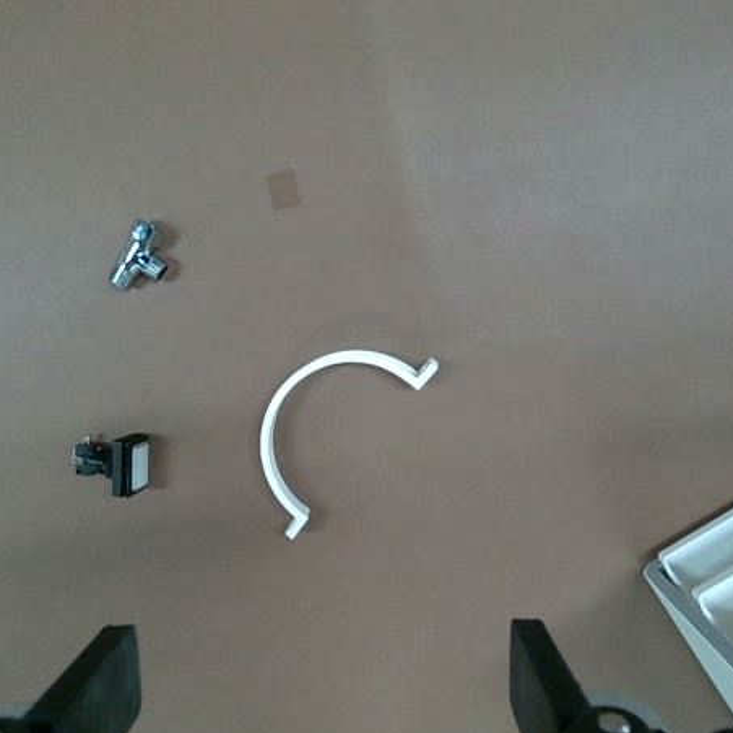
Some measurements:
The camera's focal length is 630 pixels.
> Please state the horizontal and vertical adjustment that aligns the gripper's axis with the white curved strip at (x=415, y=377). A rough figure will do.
right: 2 in; up: 2 in
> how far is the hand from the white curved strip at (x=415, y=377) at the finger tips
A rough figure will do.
15 in
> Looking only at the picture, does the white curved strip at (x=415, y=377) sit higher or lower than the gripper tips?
higher
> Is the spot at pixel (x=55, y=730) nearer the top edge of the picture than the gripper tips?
no
